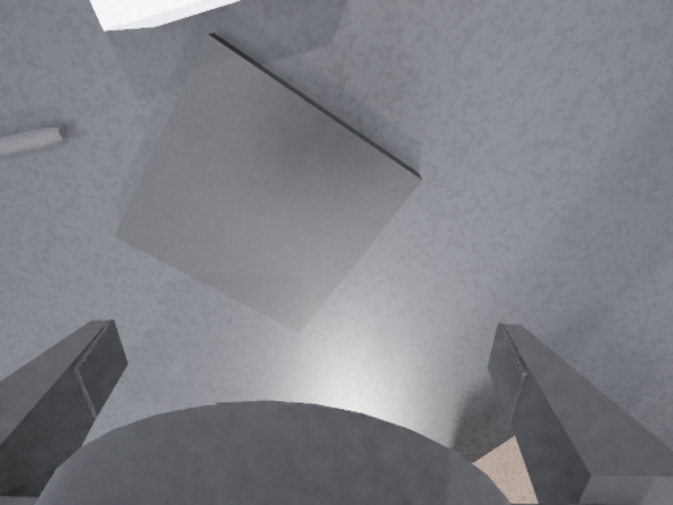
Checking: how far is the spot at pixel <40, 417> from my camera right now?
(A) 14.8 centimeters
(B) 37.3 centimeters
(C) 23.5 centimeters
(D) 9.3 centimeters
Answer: D
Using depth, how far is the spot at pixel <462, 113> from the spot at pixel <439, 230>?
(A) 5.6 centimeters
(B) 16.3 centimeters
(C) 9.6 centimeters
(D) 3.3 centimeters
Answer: A
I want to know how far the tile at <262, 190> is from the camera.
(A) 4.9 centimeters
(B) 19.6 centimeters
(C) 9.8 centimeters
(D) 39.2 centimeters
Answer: B
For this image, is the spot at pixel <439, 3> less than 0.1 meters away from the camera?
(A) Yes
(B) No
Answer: B
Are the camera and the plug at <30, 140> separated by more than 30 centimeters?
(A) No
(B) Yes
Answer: A
